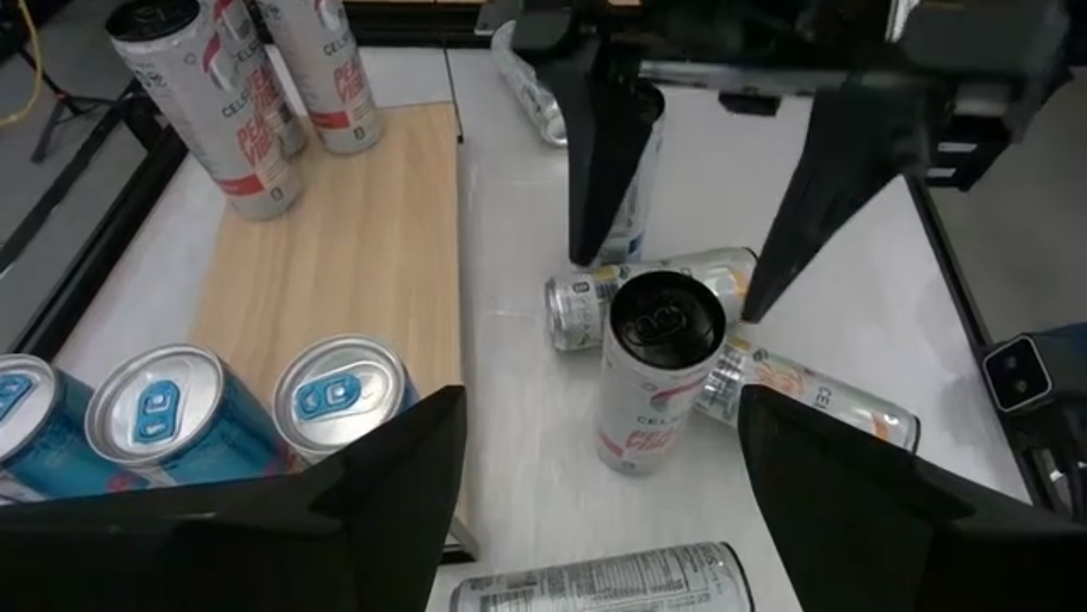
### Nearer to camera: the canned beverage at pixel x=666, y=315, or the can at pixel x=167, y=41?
The canned beverage, by the look of it.

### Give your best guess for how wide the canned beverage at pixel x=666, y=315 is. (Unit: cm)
Approximately 4.8 centimetres.

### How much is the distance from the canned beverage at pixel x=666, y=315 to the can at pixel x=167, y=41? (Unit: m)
Straight line: 0.326 metres.

